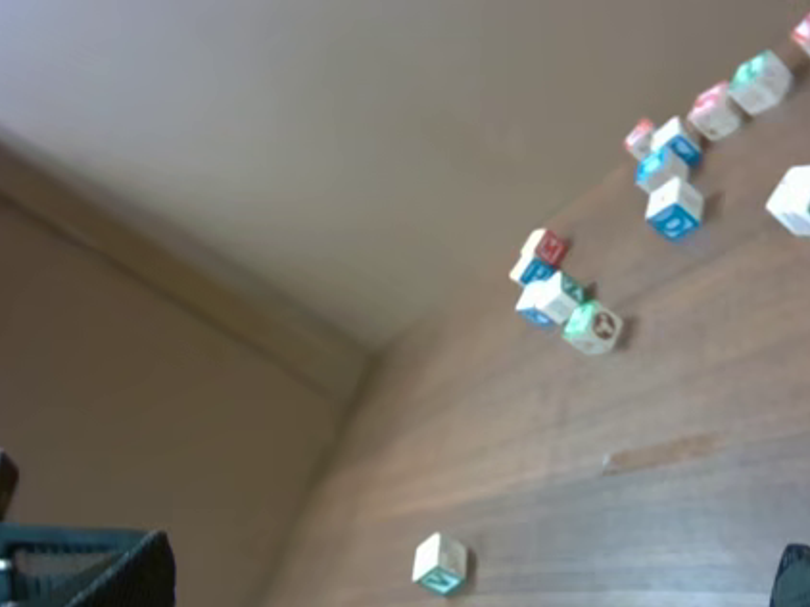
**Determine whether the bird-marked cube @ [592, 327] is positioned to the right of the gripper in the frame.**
yes

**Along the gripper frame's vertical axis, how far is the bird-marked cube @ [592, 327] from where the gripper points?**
11.8 centimetres down

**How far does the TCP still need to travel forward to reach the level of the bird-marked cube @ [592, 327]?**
37.4 centimetres

